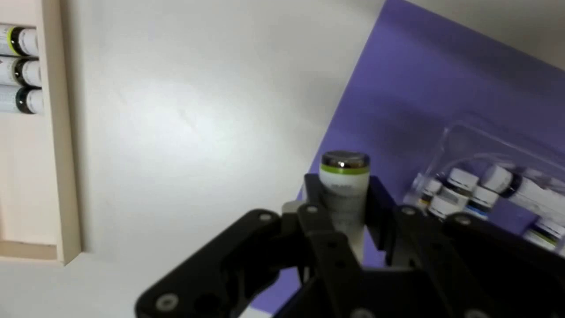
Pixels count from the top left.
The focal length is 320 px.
the camera and point x=365, y=30 less than 0.16 metres apart? Answer in JSON.
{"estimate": false}

Which is farther from the spot the photo was taken from, point x=57, y=263 or point x=222, y=287? Answer in JSON.
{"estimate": "point x=57, y=263"}

Give me the range from the camera to point x=64, y=241. (in meters) Answer in JSON.
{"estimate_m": 0.311}

dist point x=436, y=243 to point x=64, y=241? (in meters) Answer in JSON.
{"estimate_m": 0.338}

Camera-to-point x=486, y=136 range? (in meters) Answer in JSON.
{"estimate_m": 0.293}

